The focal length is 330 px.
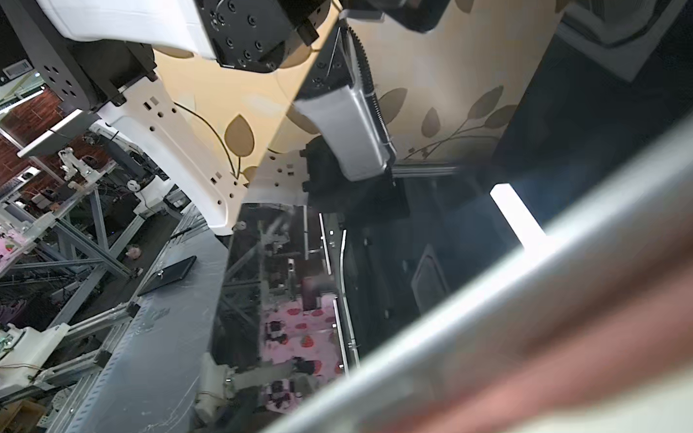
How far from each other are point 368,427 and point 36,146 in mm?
1137

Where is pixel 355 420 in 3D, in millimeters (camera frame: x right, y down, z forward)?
(2, 45, 77)

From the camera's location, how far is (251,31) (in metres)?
0.219

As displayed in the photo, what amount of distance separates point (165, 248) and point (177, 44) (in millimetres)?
819

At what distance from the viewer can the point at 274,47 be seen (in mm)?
222

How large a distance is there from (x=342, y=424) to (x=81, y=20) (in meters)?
0.370

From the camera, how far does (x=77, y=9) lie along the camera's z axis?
0.276 meters

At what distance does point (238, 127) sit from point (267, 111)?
81mm

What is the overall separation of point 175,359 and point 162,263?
0.403 m

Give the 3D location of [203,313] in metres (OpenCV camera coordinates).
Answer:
(-0.268, 0.170, 0.618)

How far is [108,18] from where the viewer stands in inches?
10.61

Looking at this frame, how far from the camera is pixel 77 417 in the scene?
0.597 metres

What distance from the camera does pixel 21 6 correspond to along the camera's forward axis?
0.278 meters

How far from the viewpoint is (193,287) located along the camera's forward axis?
2.324 ft

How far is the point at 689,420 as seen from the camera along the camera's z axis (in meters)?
0.223

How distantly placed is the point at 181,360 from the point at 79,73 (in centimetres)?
42.7

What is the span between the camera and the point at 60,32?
30.4 cm

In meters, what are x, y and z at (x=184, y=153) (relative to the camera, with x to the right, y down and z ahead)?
(-0.198, -0.072, 0.402)
